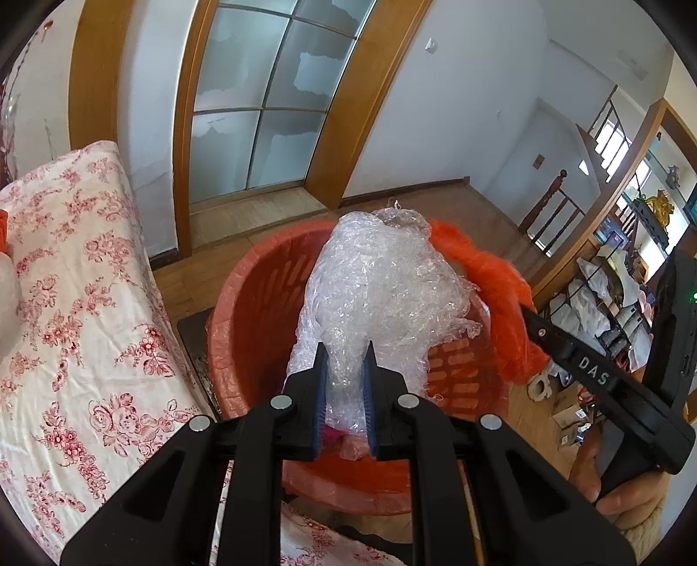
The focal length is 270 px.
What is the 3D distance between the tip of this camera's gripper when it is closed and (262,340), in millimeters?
194

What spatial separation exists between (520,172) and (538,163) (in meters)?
0.464

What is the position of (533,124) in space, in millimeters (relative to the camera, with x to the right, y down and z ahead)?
(3359, -2874, 3346)

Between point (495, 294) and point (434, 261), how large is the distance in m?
0.073

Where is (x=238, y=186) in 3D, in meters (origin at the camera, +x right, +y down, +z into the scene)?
(-0.629, -0.551, 1.383)

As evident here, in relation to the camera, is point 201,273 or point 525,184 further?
point 525,184

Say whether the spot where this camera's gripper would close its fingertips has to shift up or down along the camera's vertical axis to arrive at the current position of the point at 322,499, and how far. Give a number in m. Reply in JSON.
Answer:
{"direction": "down", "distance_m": 0.091}

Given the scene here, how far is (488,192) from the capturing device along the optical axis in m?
3.721

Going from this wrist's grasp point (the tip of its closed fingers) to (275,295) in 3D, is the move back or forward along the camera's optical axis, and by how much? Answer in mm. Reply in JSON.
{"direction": "forward", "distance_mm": 157}

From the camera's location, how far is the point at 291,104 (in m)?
1.181

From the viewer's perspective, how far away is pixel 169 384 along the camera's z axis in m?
0.123

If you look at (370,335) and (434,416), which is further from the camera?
(370,335)

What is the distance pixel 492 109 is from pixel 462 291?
3169mm

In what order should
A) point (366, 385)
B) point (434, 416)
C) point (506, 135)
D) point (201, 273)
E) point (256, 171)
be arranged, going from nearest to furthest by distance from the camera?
point (434, 416) < point (366, 385) < point (201, 273) < point (256, 171) < point (506, 135)

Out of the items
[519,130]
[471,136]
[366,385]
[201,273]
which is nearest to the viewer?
[366,385]

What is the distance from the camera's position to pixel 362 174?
1.642 meters

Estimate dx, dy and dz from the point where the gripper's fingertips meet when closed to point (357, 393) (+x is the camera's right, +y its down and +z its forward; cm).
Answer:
(0.4, 1.2, -2.3)

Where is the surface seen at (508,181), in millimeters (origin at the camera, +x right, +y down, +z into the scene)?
(2725, -1717, 3732)

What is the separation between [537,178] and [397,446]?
5195mm

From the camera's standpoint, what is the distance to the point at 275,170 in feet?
4.869

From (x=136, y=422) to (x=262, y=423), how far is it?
107 millimetres

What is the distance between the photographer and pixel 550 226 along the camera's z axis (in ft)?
9.790

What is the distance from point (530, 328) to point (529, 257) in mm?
3272

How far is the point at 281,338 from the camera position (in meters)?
0.352

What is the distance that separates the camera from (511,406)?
3.799ft

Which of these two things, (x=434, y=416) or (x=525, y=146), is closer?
(x=434, y=416)

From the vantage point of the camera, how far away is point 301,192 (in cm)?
171.0
